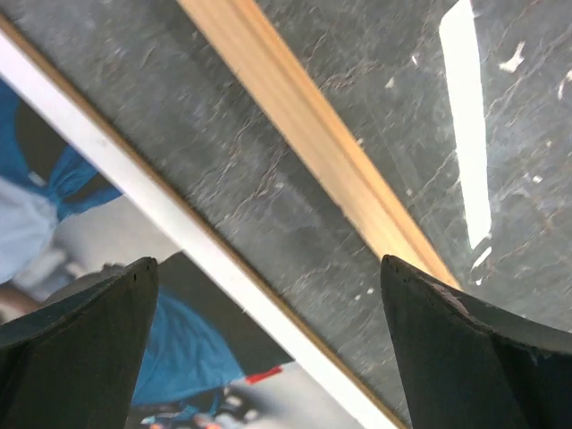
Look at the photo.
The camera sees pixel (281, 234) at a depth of 19.0 centimeters.
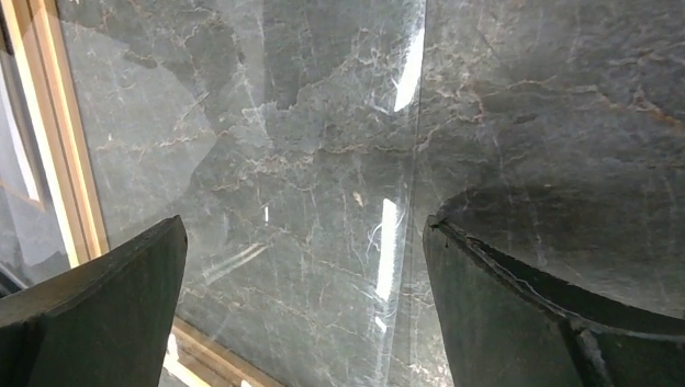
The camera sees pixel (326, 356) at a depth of 21.3 centimeters.
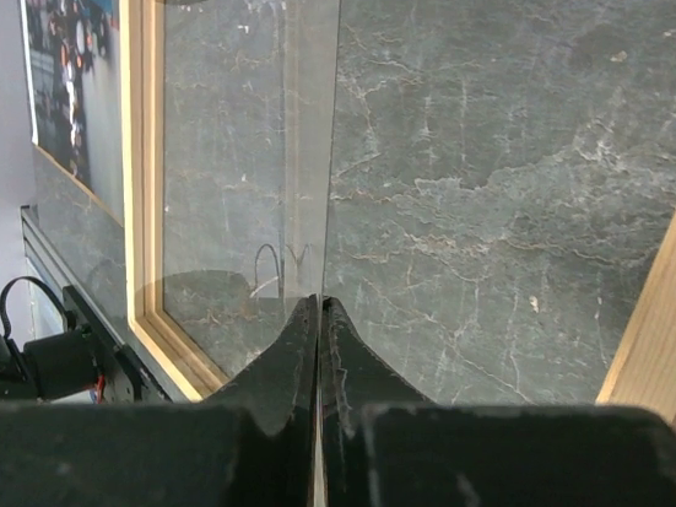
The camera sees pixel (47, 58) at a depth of 49.7 centimeters.
